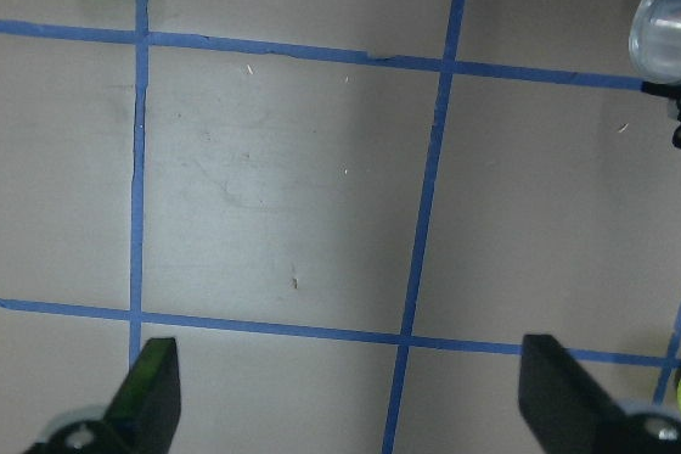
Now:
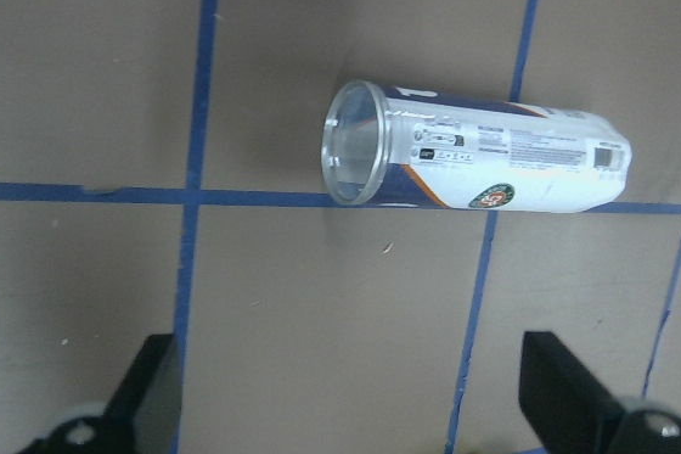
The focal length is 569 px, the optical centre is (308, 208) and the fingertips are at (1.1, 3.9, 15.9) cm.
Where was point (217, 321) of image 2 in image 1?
[460, 174]
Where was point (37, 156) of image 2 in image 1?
[338, 27]
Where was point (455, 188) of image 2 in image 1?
out of view
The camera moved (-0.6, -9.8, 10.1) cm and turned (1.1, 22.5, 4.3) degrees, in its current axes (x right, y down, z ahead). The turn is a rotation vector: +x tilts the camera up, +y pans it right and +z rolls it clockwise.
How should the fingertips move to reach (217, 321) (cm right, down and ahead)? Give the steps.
In image 1: (460, 174)
Lens distortion: small
Corrected for the turn = (460, 174) rotated by (-1.1, -22.5, -4.3) degrees = (230, 183)
Disparity in y = 183 - 321 = -138 px
Pixels from centre = 183 - 208 = -25 px
Depth = (focal length · move down - pixels from centre · move ahead) / disparity = (569 · (-9.8) - (-25) · 10.1) / (-138) = (-5576.2 - (-252.5)) / (-138) = -5323.7 / (-138) = 38.6 cm
Right of the camera = (x - centre x) · depth / focal length = (217 - 308) · 38.6 / 569 = -6.2 cm
Down from the camera = (y - centre y) · depth / focal length = (321 - 208) · 38.6 / 569 = 7.7 cm
Offset = (right, down, depth) - fingertips = (-6.2, 7.7, 38.6) - (1.1, 3.9, 15.9) = (-7.3, 3.8, 22.7) cm
Is that point where the fingertips would close? no
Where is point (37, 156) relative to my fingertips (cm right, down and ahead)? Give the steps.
In image 1: (338, 27)
Lens distortion: small
Corrected for the turn = (338, 27) rotated by (-1.1, -22.5, -4.3) degrees = (93, 35)
Disparity in y = 35 - 156 = -121 px
Pixels from centre = 35 - 208 = -173 px
Depth = (focal length · move down - pixels from centre · move ahead) / disparity = (569 · (-9.8) - (-173) · 10.1) / (-121) = (-5576.2 - (-1747.3)) / (-121) = -3828.9 / (-121) = 31.6 cm
Right of the camera = (x - centre x) · depth / focal length = (37 - 308) · 31.6 / 569 = -15.1 cm
Down from the camera = (y - centre y) · depth / focal length = (156 - 208) · 31.6 / 569 = -2.9 cm
Offset = (right, down, depth) - fingertips = (-15.1, -2.9, 31.6) - (1.1, 3.9, 15.9) = (-16.2, -6.8, 15.7) cm
Is that point where the fingertips would close? no
